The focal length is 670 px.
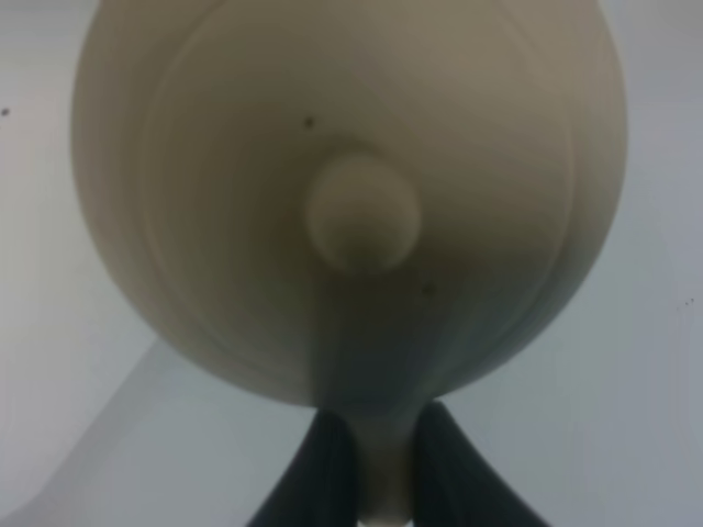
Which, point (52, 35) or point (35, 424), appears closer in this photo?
point (52, 35)

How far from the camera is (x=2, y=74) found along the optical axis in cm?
23.0

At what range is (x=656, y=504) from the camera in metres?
0.335

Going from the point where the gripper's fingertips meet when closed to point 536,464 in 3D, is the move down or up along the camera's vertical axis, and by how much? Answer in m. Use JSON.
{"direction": "down", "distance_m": 0.071}

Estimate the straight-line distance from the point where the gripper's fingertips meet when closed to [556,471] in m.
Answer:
0.251

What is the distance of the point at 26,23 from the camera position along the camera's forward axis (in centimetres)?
22.1

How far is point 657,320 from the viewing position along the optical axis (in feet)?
0.980

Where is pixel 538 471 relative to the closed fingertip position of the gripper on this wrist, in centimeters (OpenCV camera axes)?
(9.1, 7.5, 22.1)

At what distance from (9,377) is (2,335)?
32 mm

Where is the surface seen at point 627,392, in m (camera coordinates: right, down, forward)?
(0.128, 0.060, 0.316)

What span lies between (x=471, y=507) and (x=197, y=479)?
30.8 centimetres

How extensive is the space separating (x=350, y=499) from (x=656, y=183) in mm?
226

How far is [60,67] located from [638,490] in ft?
1.047

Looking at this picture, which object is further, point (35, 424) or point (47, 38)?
point (35, 424)

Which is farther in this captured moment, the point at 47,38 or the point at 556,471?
the point at 556,471

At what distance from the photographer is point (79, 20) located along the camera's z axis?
0.772 ft

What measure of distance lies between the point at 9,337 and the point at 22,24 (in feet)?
0.547

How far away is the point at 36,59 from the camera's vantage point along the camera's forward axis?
0.772 feet

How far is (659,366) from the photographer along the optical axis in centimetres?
30.7

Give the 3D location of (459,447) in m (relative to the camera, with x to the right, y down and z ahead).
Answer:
(0.015, 0.027, 0.098)

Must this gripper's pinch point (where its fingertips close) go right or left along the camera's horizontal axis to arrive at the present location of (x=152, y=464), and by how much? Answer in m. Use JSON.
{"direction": "left", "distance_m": 0.109}

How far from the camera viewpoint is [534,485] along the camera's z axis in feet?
1.127

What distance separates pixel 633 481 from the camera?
33.2 centimetres

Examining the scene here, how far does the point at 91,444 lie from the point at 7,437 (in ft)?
0.178

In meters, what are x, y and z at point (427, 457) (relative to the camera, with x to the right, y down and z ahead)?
(0.010, 0.027, 0.096)
